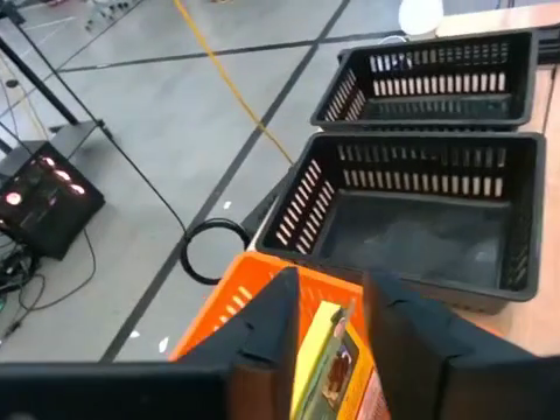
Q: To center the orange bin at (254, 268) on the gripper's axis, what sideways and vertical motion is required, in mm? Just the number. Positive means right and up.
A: (-34, -56)
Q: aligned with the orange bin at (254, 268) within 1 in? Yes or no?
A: no
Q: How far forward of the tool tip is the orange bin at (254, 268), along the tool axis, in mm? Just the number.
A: 112
